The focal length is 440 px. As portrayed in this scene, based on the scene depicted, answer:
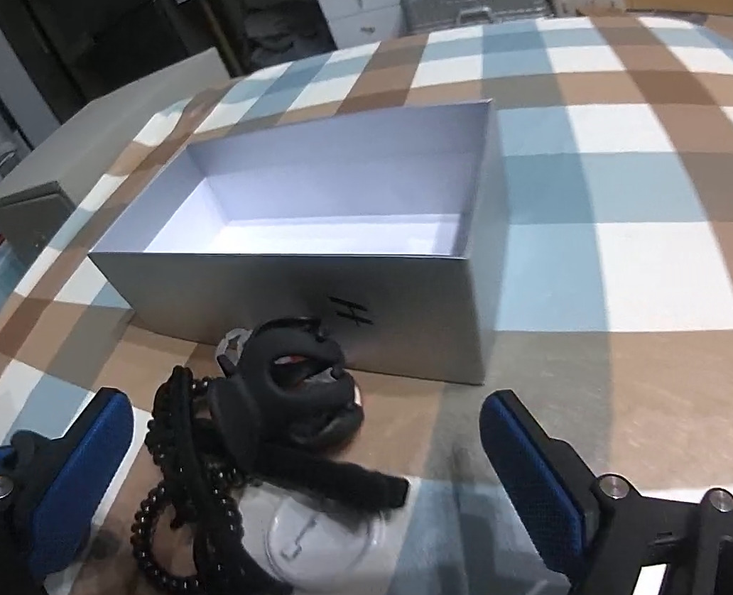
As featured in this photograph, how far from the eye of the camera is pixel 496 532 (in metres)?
0.120

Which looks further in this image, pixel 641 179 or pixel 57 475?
pixel 641 179

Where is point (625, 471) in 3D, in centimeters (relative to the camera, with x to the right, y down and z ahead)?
(8.7, 5.8, 11.8)

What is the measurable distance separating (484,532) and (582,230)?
141 mm

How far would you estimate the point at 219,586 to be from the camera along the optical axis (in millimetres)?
117

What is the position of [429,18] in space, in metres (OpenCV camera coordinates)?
(0.228, -0.879, 1.185)

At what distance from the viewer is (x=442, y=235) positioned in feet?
0.703

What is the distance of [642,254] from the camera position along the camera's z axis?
170 mm

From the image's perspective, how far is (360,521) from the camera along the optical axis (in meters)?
0.134

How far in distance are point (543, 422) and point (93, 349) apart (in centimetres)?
25.2

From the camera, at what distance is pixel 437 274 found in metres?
0.120

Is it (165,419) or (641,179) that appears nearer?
(165,419)

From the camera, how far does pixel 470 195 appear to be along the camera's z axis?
0.208 meters

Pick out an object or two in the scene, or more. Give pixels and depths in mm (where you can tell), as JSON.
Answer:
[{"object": "silver box", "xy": [334, 231], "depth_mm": 241}, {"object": "clear round case", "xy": [317, 537]}, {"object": "beaded bracelet", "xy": [182, 493]}]

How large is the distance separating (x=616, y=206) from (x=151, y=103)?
1.842 ft

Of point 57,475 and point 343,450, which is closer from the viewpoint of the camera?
point 57,475

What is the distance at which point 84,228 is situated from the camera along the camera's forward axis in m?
0.375

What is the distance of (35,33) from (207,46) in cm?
121.2
